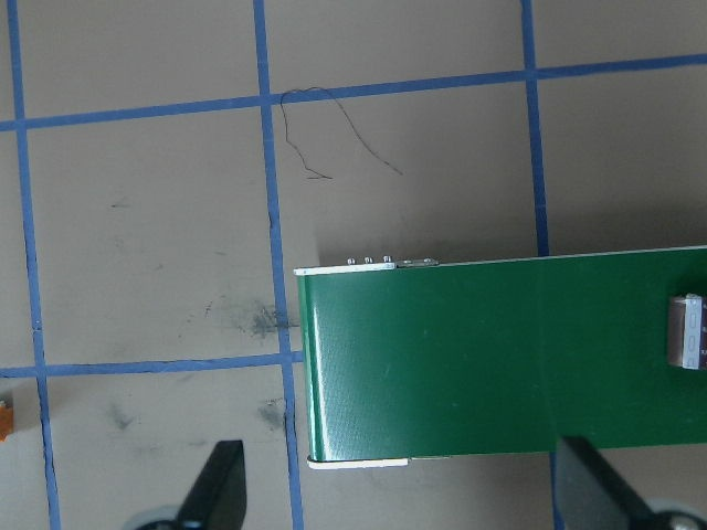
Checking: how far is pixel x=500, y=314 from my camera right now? approximately 40.2 cm
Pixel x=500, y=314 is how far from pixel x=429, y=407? approximately 9.4 cm
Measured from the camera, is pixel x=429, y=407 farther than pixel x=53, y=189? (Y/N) N
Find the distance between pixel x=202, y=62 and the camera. approximately 47.6 cm
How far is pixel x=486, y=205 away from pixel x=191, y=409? approximately 33.5 cm
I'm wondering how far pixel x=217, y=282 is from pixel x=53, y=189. approximately 18.3 cm
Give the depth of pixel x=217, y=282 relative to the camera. approximately 48.1 cm
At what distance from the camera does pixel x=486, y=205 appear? approximately 46.3 cm
